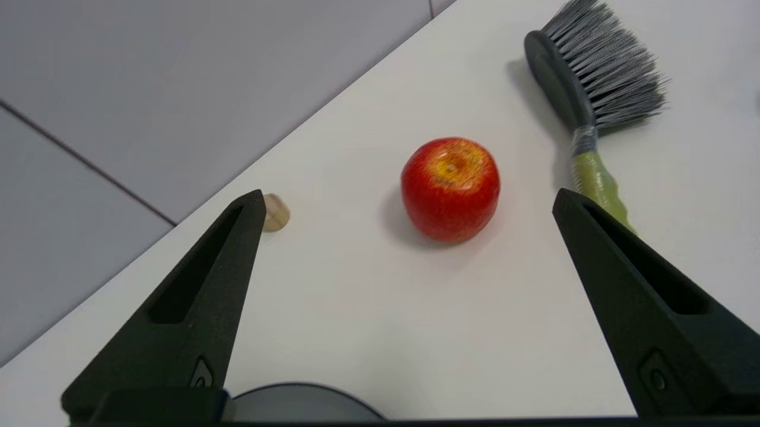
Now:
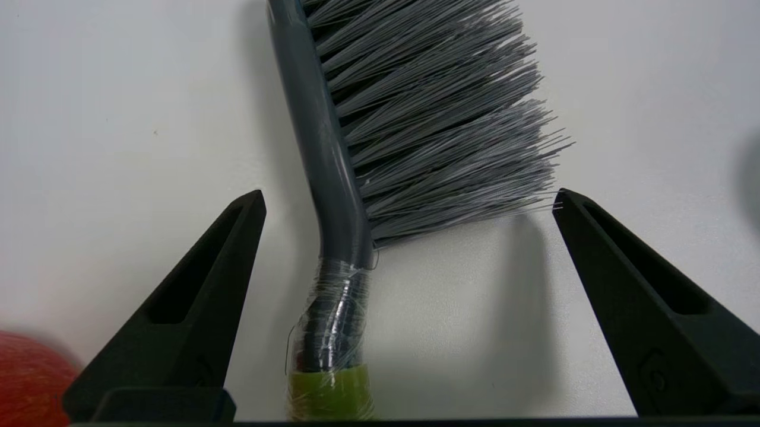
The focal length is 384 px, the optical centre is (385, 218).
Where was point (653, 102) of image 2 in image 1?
[714, 79]
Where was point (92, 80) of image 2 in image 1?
[442, 98]
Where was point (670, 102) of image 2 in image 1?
[723, 78]
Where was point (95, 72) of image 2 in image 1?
[442, 95]
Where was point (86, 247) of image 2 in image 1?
hidden
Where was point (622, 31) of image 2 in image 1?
[695, 54]
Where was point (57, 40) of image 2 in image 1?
[422, 86]
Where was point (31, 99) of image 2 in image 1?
[417, 107]
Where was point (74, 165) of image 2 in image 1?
[443, 127]
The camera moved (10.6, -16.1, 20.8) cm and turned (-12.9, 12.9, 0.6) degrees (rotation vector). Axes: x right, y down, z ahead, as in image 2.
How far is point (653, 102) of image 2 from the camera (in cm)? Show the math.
In image 1: (714, 79)
Lens distortion: small
Without the rotation = (714, 79) rotated by (12.9, -12.9, -0.6) degrees = (609, -1)
Shift in y = -1 − 102 = -103 px
Pixels from centre = -1 − 218 = -219 px
Depth = (focal length × move down − pixels from centre × move ahead) ÷ shift = (384 × (-16.1) − (-219) × 20.8) ÷ (-103) = (-6182.4 − (-4555.2)) ÷ (-103) = -1627.2 ÷ (-103) = 15.8 cm
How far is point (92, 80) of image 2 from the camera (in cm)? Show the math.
In image 1: (442, 98)
Lens distortion: small
Without the rotation = (442, 98) rotated by (12.9, -12.9, -0.6) degrees = (354, -5)
Shift in x = 354 − 92 = 262 px
Pixels from centre = 354 − 385 = -31 px
Depth = (focal length × move right − pixels from centre × move ahead) ÷ shift = (384 × 10.6 − (-31) × 20.8) ÷ 262 = (4070.4 − (-644.8)) ÷ 262 = 4715.2 ÷ 262 = 18.0 cm
